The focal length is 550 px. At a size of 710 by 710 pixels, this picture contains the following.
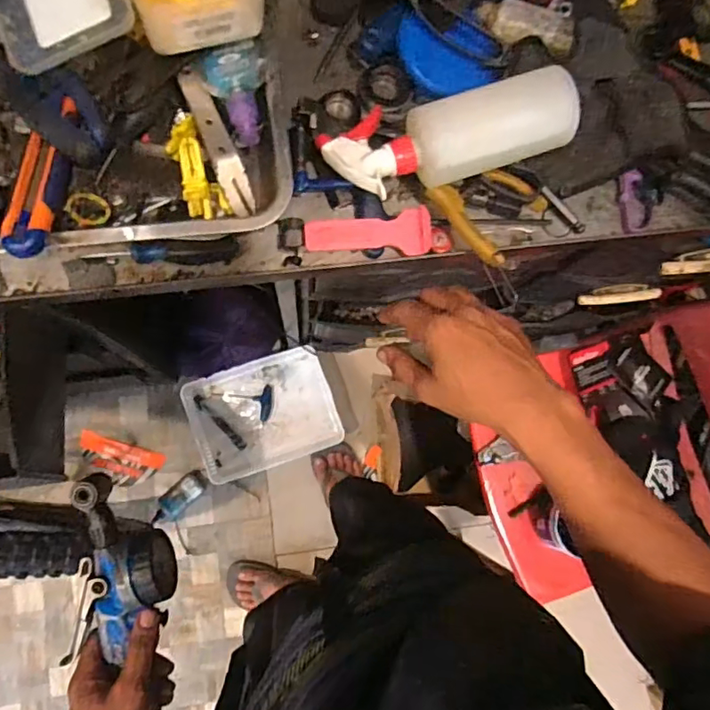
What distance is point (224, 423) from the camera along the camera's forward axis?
1.322 metres

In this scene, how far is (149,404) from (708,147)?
118.8 centimetres

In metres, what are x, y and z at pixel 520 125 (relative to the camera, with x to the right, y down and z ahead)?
(0.143, -0.198, 0.474)

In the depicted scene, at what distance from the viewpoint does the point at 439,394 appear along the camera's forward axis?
0.411 meters

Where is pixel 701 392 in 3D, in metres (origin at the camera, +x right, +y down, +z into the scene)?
(0.626, 0.068, 0.996)

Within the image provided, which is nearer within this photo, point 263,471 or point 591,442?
point 591,442

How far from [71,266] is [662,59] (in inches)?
24.80

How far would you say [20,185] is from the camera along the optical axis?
0.426 m

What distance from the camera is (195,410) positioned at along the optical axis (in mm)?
1306

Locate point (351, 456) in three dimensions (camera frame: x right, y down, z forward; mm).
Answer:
(-8, 248, 1343)

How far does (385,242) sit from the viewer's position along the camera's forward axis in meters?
0.530

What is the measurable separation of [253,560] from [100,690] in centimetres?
88.0

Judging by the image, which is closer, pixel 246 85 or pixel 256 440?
pixel 246 85

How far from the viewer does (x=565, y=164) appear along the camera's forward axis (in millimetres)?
563

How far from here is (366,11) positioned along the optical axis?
55.4 centimetres

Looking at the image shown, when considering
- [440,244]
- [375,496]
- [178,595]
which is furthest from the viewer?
[178,595]

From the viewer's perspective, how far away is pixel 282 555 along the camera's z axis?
1.328m

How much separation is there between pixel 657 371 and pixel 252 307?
0.808 m

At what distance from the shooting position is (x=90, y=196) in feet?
1.512

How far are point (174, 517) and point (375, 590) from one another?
92.8cm

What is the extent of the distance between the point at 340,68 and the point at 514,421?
407mm

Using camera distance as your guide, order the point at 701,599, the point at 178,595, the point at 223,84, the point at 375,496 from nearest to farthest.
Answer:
the point at 701,599, the point at 223,84, the point at 375,496, the point at 178,595

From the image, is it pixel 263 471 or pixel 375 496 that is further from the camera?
pixel 263 471
